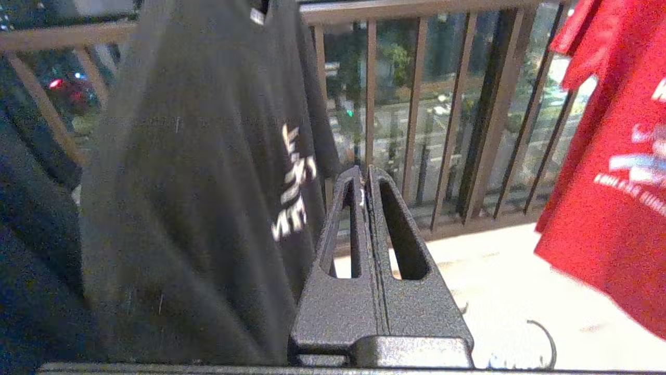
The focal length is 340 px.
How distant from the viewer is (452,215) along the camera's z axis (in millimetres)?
1299

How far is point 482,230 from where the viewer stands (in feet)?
4.158

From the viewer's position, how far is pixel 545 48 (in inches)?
37.48

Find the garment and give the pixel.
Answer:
(614,171)

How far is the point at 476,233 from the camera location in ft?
4.155

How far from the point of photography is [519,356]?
86.5 cm
